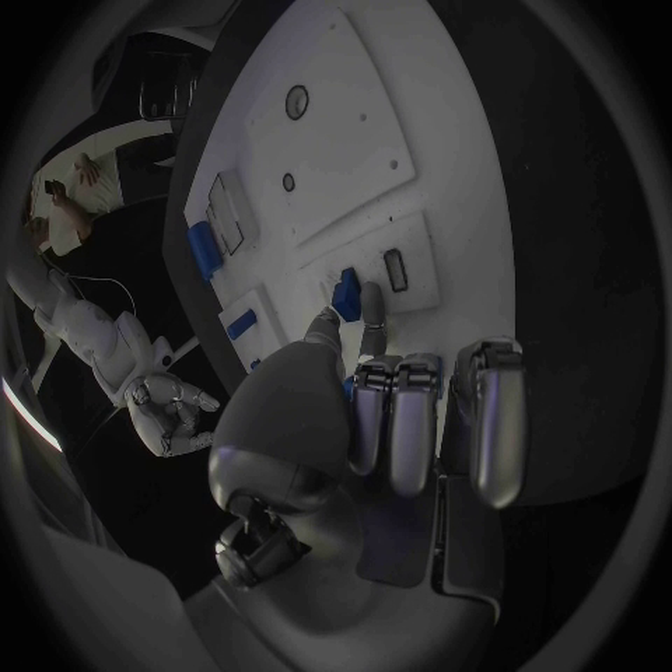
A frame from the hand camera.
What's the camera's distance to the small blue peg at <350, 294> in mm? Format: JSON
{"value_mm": 134}

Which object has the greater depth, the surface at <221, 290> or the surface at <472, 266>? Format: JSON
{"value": "surface at <221, 290>"}

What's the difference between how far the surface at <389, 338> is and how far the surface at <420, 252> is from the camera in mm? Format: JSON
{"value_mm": 52}

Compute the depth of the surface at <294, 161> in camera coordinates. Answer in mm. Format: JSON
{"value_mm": 119}

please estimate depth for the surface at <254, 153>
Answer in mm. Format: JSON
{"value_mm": 130}

